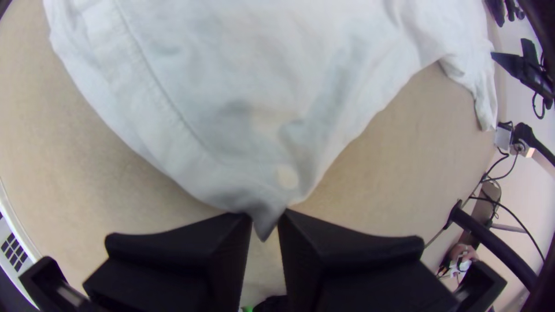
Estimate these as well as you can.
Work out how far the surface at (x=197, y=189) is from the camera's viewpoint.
4.1 in
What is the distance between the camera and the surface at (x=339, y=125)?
4.5 in
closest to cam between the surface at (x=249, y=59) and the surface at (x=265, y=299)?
the surface at (x=249, y=59)
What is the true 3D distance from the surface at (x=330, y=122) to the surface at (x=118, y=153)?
4.9 in
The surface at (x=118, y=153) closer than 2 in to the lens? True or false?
false
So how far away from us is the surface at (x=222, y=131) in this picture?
4.0 in
